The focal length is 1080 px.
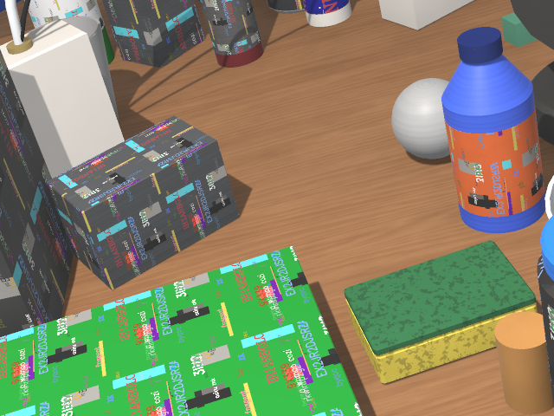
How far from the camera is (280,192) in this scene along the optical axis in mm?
920

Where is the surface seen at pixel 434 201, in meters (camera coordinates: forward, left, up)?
(0.857, -0.125, 0.005)

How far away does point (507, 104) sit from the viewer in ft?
2.454

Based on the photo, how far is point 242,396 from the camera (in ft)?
2.105

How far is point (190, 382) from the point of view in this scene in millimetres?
663

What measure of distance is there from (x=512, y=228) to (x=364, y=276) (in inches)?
4.49

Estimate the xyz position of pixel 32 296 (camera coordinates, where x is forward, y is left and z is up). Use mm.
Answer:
(782, 179, -65)

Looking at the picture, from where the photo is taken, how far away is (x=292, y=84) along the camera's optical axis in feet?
3.561

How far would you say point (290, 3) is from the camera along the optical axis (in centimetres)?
122.6

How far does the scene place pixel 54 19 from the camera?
1182 millimetres

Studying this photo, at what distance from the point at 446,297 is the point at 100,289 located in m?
0.295

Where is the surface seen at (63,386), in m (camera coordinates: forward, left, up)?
(0.687, 0.137, -0.115)

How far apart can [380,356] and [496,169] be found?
17.5 centimetres

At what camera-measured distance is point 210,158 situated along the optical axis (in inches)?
34.00

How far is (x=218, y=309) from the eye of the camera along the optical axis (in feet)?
2.354
